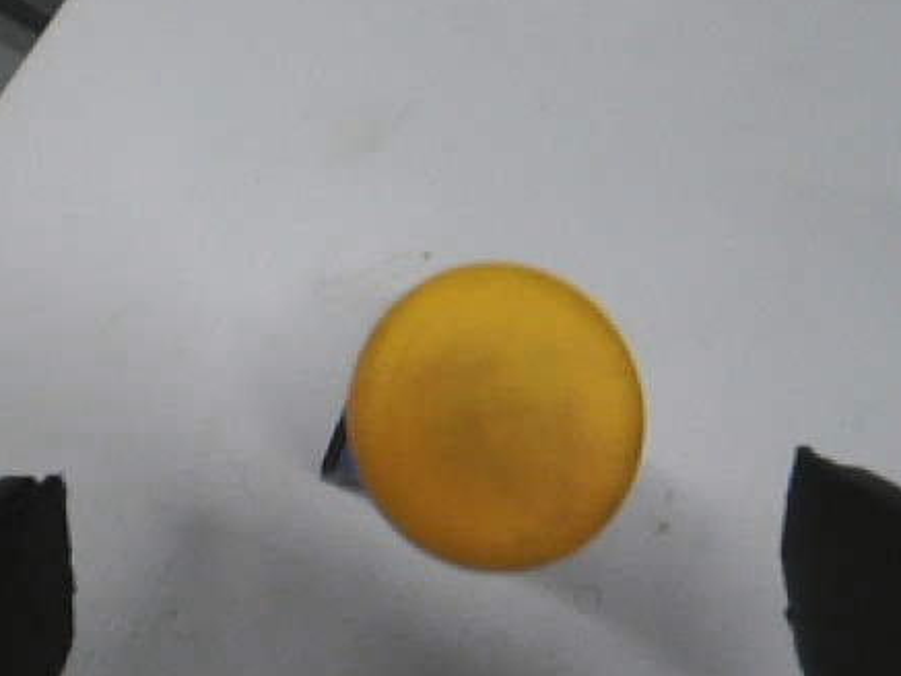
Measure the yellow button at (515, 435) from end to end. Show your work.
True size ≈ 3.9 cm
Edge pixels: (390, 310), (604, 524)
Apparent size = √((604 − 390)² + (524 − 310)²) = 303 px
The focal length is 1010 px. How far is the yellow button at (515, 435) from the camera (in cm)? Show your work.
Distance from the camera = focal length × true size ÷ apparent size = 1010 × 3.9 ÷ 303 = 13.0 cm
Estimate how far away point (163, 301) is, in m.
0.201
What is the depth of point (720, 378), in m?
0.210
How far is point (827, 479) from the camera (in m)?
0.097
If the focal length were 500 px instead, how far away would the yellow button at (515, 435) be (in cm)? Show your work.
Distance from the camera = focal length × true size ÷ apparent size = 500 × 3.9 ÷ 303 = 6.4 cm
